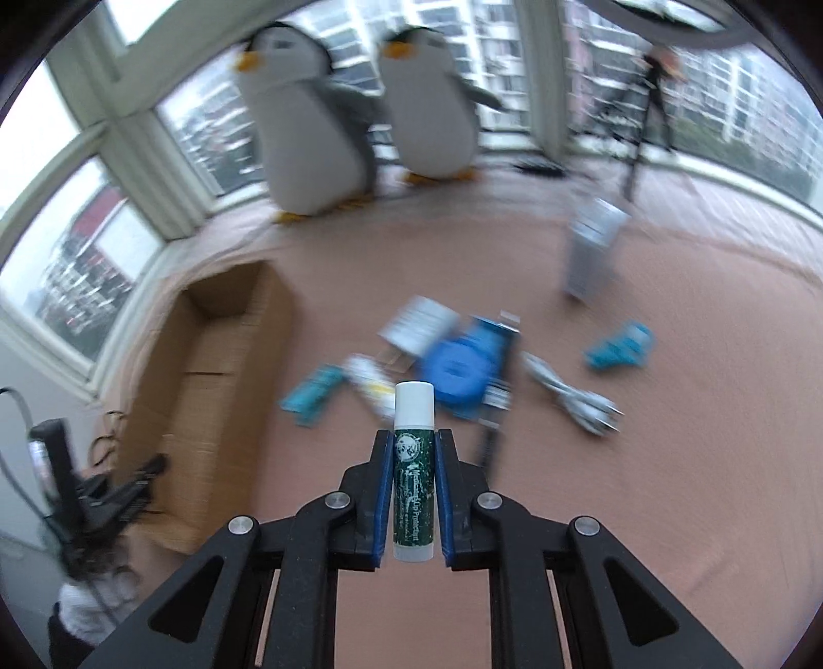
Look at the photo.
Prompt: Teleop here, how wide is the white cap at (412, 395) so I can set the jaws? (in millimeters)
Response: It's about 14 millimeters across.

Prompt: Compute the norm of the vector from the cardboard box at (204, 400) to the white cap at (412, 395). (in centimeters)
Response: About 27.8 centimeters.

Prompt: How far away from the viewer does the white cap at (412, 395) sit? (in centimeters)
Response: Close to 11.8 centimeters.

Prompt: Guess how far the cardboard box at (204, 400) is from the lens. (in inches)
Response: I'd estimate 11.1 inches.

